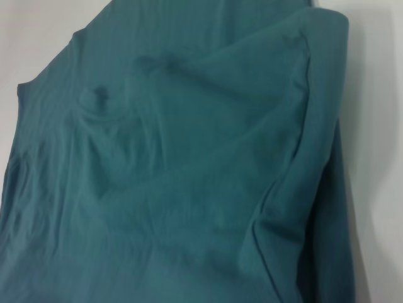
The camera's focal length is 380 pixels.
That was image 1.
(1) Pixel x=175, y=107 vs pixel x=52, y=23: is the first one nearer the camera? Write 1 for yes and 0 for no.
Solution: 1
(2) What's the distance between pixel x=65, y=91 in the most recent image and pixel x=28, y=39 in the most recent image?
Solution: About 27.6 cm apart.
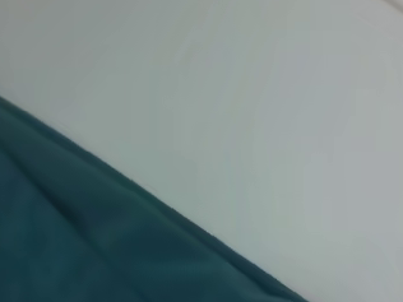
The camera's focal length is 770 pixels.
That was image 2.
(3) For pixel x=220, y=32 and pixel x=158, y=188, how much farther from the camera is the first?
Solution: About 3.9 cm further away.
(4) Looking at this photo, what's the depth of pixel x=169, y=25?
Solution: Maybe 29.4 cm.
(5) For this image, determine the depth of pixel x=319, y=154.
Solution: It's roughly 27.3 cm from the lens.
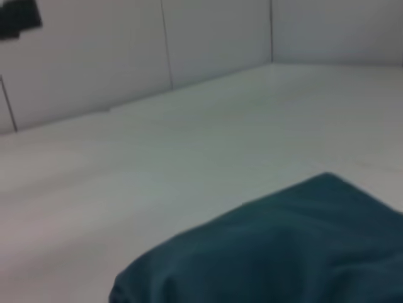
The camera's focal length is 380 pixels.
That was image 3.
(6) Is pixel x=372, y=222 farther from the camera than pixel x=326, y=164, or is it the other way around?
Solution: Probably pixel x=326, y=164.
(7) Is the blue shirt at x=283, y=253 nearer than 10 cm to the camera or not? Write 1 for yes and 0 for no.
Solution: 0
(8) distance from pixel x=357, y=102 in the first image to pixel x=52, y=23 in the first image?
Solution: Roughly 57.2 cm.
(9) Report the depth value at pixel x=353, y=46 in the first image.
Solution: About 30.8 cm.
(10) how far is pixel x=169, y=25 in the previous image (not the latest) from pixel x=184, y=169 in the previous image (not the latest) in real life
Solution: Just about 6.2 cm.
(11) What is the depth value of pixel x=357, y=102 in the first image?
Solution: 29.4 cm or so.
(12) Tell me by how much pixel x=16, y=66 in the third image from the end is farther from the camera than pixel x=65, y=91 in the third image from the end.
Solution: Estimated 20.1 cm.
